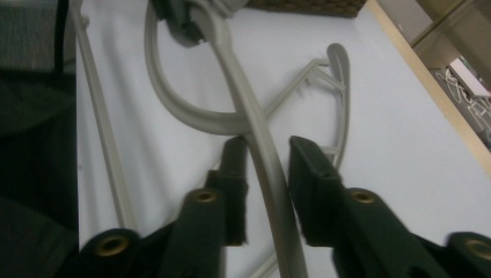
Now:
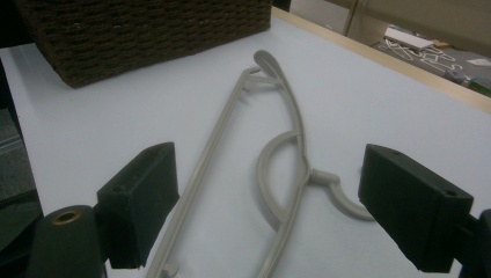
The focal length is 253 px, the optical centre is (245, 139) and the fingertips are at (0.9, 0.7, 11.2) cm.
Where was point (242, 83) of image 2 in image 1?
[307, 74]
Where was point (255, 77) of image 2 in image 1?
[321, 71]
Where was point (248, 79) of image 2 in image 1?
[314, 70]
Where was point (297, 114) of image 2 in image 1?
[344, 131]
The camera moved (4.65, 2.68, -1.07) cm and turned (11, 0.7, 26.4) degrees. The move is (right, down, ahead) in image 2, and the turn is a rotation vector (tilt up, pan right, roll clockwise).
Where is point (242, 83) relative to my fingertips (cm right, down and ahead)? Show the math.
In image 1: (307, 74)
Lens distortion: small
With the camera's turn undone = (307, 74) rotated by (-11, -0.7, -26.4) degrees = (278, 103)
Disparity in x = 278 − 242 = 36 px
Pixels from centre = 278 − 245 = 33 px
Depth = (focal length × move right − pixels from centre × move ahead) ÷ disparity = (253 × 4.65 − 33 × (-1.07)) ÷ 36 = (1176.45 − (-35.31)) ÷ 36 = 1211.76 ÷ 36 = 33.7 cm
Right of the camera = (x − centre x) × depth ÷ focal length = (242 − 245) × 33.7 ÷ 253 = -0.4 cm
Down from the camera = (y − centre y) × depth ÷ focal length = (83 − 139) × 33.7 ÷ 253 = -7.5 cm
Offset = (right, down, depth) − fingertips = (-0.4, -7.5, 33.7) − (0.9, 0.7, 11.2) = (-1.3, -8.2, 22.5) cm
Between the fingers? no
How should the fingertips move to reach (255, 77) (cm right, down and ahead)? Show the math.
In image 1: (321, 71)
Lens distortion: small
With the camera's turn undone = (321, 71) rotated by (-11, -0.7, -26.4) degrees = (289, 95)
Disparity in x = 289 − 255 = 34 px
Pixels from centre = 289 − 245 = 44 px
Depth = (focal length × move right − pixels from centre × move ahead) ÷ disparity = (253 × 4.65 − 44 × (-1.07)) ÷ 34 = (1176.45 − (-47.08)) ÷ 34 = 1223.53 ÷ 34 = 36.0 cm
Right of the camera = (x − centre x) × depth ÷ focal length = (255 − 245) × 36.0 ÷ 253 = 1.4 cm
Down from the camera = (y − centre y) × depth ÷ focal length = (77 − 139) × 36.0 ÷ 253 = -8.8 cm
Offset = (right, down, depth) − fingertips = (1.4, -8.8, 36.0) − (0.9, 0.7, 11.2) = (0.5, -9.5, 24.8) cm
Between the fingers? no
